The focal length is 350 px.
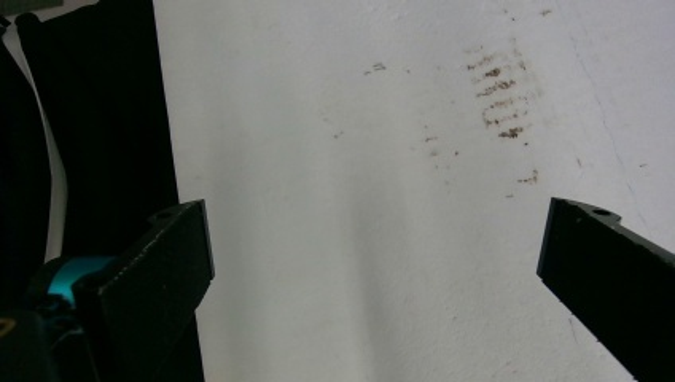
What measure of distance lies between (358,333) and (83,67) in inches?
14.51

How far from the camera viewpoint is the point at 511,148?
0.769ft

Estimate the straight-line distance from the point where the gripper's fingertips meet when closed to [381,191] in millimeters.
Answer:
127

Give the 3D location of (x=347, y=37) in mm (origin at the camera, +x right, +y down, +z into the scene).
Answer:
(8, -115, 259)

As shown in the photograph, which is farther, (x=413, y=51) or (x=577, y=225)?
(x=413, y=51)

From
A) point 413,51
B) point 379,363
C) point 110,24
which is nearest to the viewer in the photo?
point 379,363

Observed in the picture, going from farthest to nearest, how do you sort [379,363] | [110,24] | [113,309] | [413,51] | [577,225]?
[110,24] → [413,51] → [379,363] → [577,225] → [113,309]

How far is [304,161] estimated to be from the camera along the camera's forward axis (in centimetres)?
24.6

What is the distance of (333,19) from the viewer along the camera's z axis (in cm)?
26.3

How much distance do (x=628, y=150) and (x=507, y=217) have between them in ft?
0.302

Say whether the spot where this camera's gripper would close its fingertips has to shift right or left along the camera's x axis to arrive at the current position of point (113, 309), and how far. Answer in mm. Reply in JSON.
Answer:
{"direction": "left", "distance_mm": 48}

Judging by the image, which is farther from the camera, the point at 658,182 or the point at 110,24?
the point at 110,24

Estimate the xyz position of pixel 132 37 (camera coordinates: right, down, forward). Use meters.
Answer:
(-0.216, -0.162, 0.363)

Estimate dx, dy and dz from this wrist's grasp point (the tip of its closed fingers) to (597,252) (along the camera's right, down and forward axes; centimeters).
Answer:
(5.1, 0.8, -3.4)

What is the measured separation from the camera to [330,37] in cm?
26.1

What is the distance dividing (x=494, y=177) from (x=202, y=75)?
0.226m

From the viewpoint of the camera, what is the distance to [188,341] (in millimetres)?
233

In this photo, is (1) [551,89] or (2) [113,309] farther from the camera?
(1) [551,89]

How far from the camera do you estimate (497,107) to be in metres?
0.240

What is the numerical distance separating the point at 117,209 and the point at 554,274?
1.141 feet

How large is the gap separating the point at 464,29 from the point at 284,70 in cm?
13.6

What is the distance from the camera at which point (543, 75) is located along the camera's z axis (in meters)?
0.241

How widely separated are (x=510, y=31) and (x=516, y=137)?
8.0cm

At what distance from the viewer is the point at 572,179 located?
0.228m

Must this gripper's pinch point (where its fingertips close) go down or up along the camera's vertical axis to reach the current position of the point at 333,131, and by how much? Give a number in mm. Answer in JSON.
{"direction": "up", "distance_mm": 49}

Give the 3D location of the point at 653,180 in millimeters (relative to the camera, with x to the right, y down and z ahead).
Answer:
(205, -6, 223)

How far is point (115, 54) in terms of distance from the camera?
0.357m
